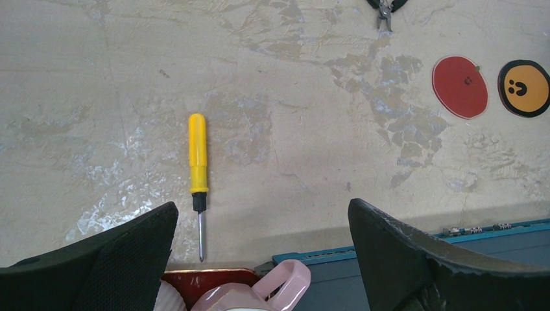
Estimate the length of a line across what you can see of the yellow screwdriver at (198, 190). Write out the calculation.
Real size ≈ 14.8 cm
Edge pixels: (196, 113), (201, 261)
Apparent size = √((201 - 196)² + (261 - 113)²) = 148 px
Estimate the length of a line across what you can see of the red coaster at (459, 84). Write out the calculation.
Real size ≈ 8.7 cm
Edge pixels: (447, 57), (472, 117)
Apparent size = √((472 - 447)² + (117 - 57)²) = 65 px
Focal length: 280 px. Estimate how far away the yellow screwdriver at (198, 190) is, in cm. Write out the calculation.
Distance from the camera = focal length × real size / apparent size = 280 × 14.8 / 148 = 28.0 cm
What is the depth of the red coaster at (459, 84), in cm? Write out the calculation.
Distance from the camera = focal length × real size / apparent size = 280 × 8.7 / 65 = 37.5 cm
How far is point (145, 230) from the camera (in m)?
0.111
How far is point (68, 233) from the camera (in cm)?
26.1
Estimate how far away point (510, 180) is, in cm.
35.4
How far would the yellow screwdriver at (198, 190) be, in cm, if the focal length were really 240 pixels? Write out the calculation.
Distance from the camera = focal length × real size / apparent size = 240 × 14.8 / 148 = 24.0 cm
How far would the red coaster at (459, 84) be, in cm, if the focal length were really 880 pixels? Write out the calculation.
Distance from the camera = focal length × real size / apparent size = 880 × 8.7 / 65 = 117.8 cm
